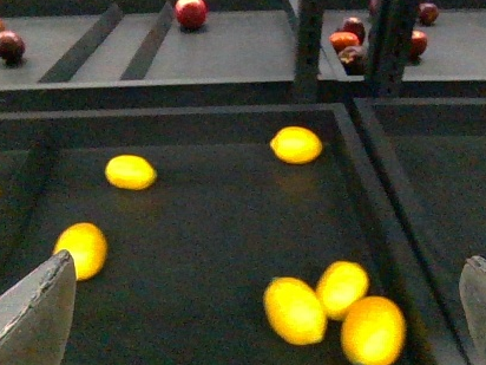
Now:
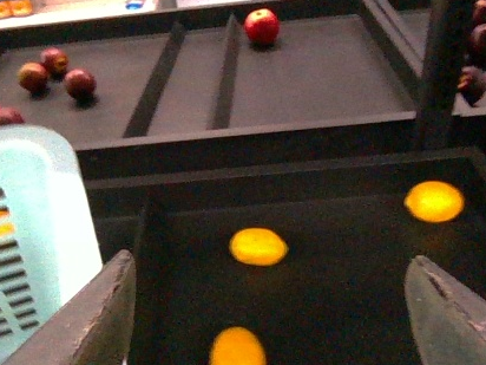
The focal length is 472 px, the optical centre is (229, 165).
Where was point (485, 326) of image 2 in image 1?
on the gripper
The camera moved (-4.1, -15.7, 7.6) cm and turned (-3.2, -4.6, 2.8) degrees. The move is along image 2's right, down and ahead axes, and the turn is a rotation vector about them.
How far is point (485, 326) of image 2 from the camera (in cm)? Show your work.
Same point in image 1: it moves with the camera, so can't triangulate
Estimated depth ≈ 7.5 cm
